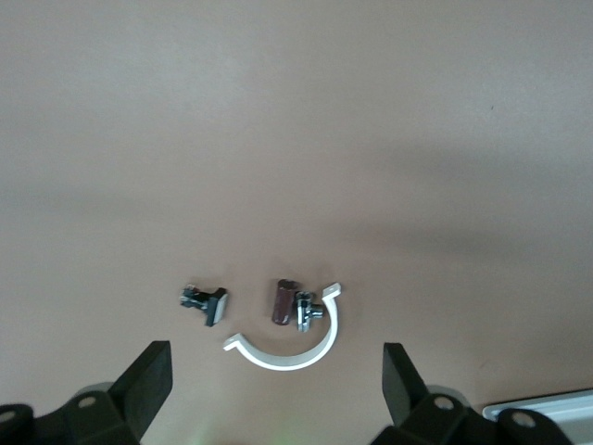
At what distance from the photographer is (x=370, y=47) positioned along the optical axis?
0.426m

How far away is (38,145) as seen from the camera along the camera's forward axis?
0.477 m

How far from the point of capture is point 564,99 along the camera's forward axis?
43.6 centimetres

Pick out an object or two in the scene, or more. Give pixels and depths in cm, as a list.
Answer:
- white C-shaped clip [295,362]: 55.2 cm

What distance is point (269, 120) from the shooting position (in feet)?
1.498

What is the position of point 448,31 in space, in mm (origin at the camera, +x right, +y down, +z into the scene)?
(175, -228, 418)

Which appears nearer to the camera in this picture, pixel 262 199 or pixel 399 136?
pixel 399 136

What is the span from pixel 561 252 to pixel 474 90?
10.22 inches

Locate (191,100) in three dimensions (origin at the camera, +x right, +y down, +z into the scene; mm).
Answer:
(-137, -159, 453)

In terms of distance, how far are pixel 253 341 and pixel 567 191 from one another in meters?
0.490

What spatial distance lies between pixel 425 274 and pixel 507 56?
0.294 metres

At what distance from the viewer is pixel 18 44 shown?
1.444 ft

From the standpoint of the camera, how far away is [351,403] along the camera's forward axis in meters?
0.589

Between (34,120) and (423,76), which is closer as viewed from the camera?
(423,76)

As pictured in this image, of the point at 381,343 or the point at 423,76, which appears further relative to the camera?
the point at 381,343

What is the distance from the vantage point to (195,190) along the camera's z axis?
488 mm

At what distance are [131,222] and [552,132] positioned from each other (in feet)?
1.873

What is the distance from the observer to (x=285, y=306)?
51.0cm
